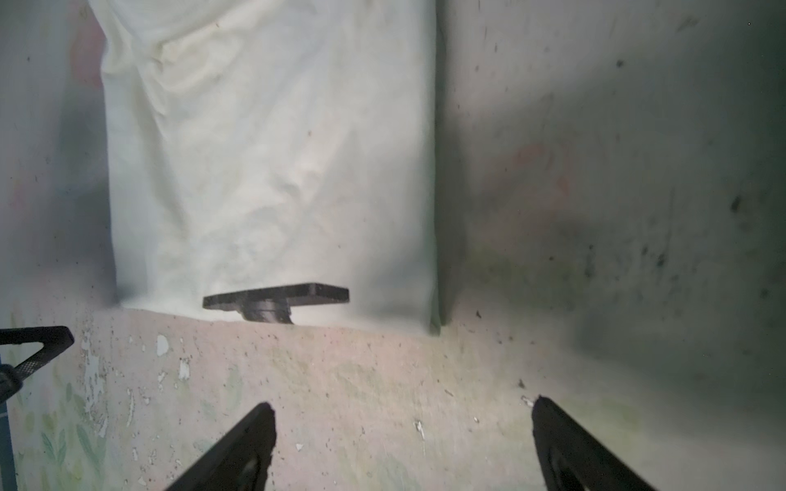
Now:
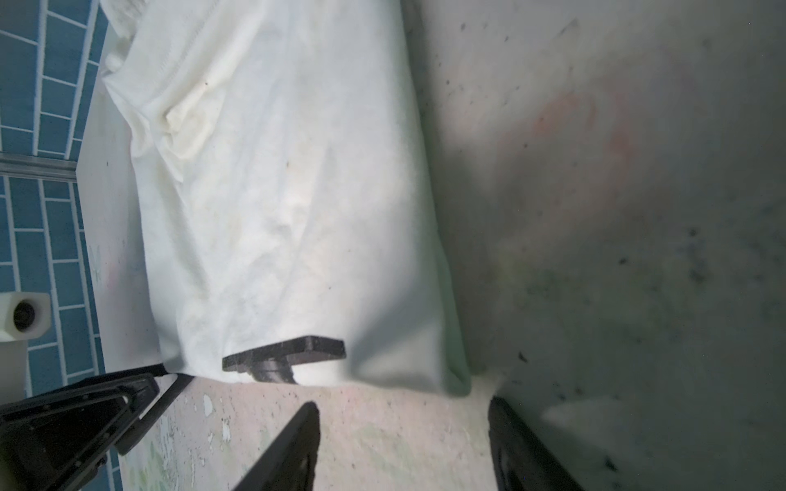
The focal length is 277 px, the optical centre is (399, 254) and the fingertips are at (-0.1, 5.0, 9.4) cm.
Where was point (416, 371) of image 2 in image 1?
[407, 316]
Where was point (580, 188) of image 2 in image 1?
[535, 206]
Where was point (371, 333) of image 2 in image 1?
[373, 286]
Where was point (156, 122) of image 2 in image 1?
[148, 47]
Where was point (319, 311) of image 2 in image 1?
[326, 263]
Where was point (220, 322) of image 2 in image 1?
[203, 263]
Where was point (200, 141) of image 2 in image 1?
[196, 78]
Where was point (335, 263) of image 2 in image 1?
[347, 227]
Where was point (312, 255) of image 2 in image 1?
[325, 217]
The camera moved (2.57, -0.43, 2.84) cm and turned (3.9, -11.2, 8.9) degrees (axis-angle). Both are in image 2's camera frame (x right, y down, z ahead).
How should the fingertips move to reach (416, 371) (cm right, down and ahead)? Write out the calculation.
In image 1: (407, 316)
Lens distortion: small
Corrected for the turn = (407, 316) rotated by (-3.9, 11.2, -8.9) degrees = (474, 332)
Shift in x = 474 - 416 = 58 px
Pixels from centre = 474 - 399 = 75 px
Depth = (focal length * move right - pixels from centre * move ahead) / shift = (277 * 2.57 - 75 * 2.84) / 58 = (711.89 - 213) / 58 = 498.89 / 58 = 8.6 cm
Right of the camera ~ 0.5 cm
Down from the camera ~ 3.4 cm
From the fingertips = (right, down, depth) - fingertips = (0.5, 3.4, 8.6) - (-0.1, 5.0, 9.4) = (0.6, -1.6, -0.8) cm
Would the fingertips close on that exact spot? no
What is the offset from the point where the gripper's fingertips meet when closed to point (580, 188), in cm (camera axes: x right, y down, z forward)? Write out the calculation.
In image 1: (535, 206)
Lens distortion: small
Corrected for the turn = (535, 206) rotated by (-3.9, 11.2, -8.9) degrees = (599, 193)
Shift in x = 599 - 580 = 19 px
Pixels from centre = 599 - 399 = 200 px
Depth = (focal length * move right - pixels from centre * move ahead) / shift = (277 * 2.57 - 200 * 2.84) / 19 = (711.89 - 568) / 19 = 143.89 / 19 = 7.6 cm
Right of the camera = (x - centre x) * depth / focal length = (580 - 399) * 7.6 / 277 = 5.0 cm
Down from the camera = (y - centre y) * depth / focal length = (188 - 254) * 7.6 / 277 = -1.8 cm
From the fingertips = (right, down, depth) - fingertips = (5.0, -1.8, 7.6) - (-0.1, 5.0, 9.4) = (5.1, -6.8, -1.8) cm
Would the fingertips close on that exact spot? no
